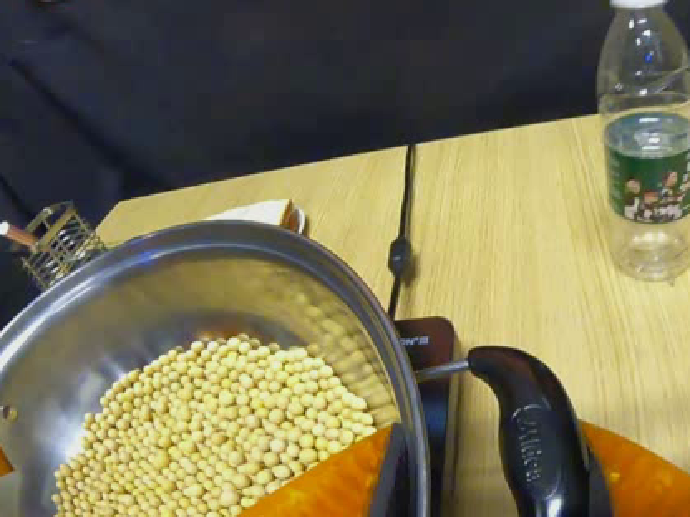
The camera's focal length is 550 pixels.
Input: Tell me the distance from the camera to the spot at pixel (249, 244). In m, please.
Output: about 0.213 meters
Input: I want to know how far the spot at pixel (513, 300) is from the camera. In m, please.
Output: about 0.341 meters
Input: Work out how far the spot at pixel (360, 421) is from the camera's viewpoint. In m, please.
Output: about 0.190 meters
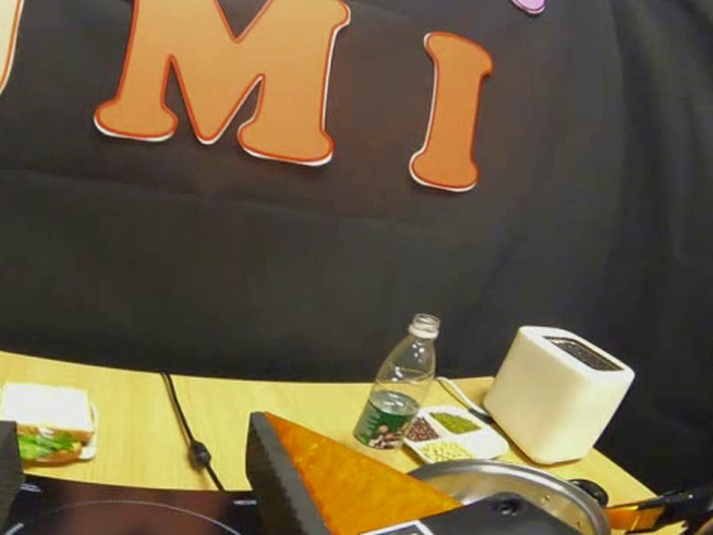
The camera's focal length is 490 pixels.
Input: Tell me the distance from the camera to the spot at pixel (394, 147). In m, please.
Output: about 0.758 meters
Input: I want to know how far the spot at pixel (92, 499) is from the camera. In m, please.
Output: about 0.295 meters
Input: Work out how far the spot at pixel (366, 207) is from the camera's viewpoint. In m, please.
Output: about 0.760 meters
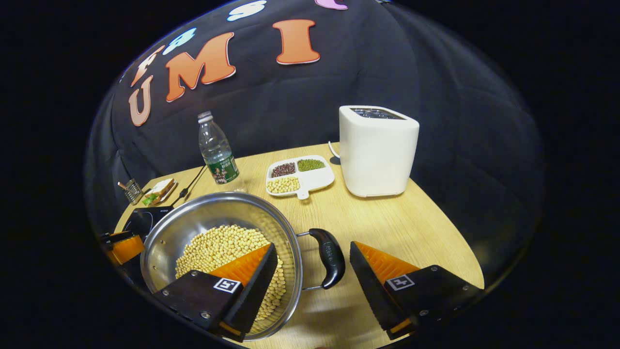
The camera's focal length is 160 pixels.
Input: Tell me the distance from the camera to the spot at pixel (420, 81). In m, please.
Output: about 0.364 meters
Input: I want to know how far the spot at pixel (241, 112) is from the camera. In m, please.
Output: about 0.476 meters
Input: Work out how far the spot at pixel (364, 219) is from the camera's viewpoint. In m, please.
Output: about 0.227 meters
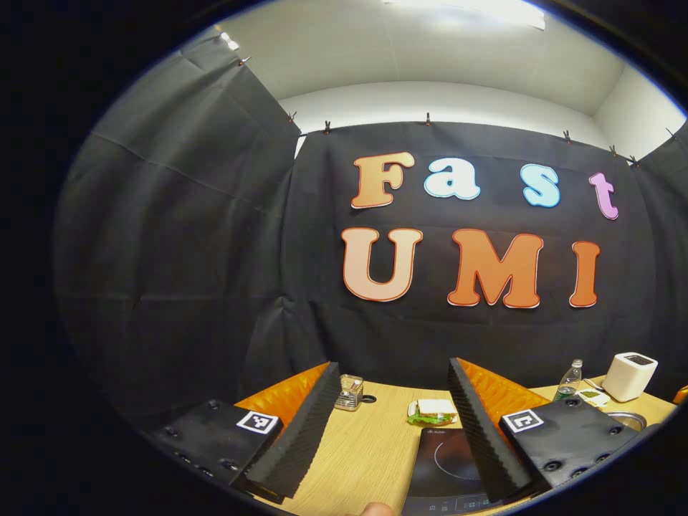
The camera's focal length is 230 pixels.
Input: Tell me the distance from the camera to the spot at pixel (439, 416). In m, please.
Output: about 0.411 meters
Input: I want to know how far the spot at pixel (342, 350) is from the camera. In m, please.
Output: about 0.872 meters
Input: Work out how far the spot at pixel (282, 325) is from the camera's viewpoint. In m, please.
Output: about 0.902 meters
